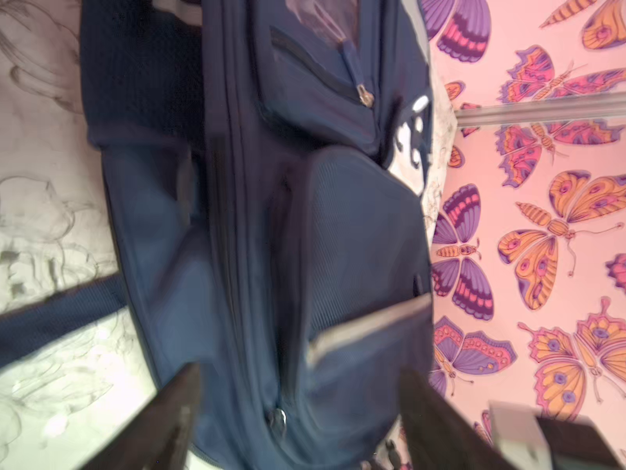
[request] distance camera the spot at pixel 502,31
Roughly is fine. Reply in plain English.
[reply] The photo places the spot at pixel 502,31 at a depth of 50 cm.
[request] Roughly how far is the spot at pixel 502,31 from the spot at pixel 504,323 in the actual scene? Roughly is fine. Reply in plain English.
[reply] From the spot at pixel 502,31 to the spot at pixel 504,323 it is 58 cm.
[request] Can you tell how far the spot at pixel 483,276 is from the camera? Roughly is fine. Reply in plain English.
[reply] Relative to the camera, the spot at pixel 483,276 sits at a depth of 70 cm.
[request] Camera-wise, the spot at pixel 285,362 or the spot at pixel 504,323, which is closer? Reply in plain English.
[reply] Comparing how far the spot at pixel 285,362 and the spot at pixel 504,323 are from the camera, the nearer is the spot at pixel 285,362.
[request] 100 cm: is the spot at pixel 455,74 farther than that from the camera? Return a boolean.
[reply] false
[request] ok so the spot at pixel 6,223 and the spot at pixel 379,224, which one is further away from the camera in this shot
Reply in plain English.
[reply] Of the spot at pixel 6,223 and the spot at pixel 379,224, the more remote from the camera is the spot at pixel 379,224.
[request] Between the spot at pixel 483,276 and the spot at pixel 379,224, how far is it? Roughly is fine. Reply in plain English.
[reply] Measured in 3D, the distance from the spot at pixel 379,224 to the spot at pixel 483,276 is 62 cm.
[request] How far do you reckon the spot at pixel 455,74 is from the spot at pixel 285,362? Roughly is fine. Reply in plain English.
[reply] A string stretched from the spot at pixel 455,74 to the spot at pixel 285,362 would measure 71 cm.
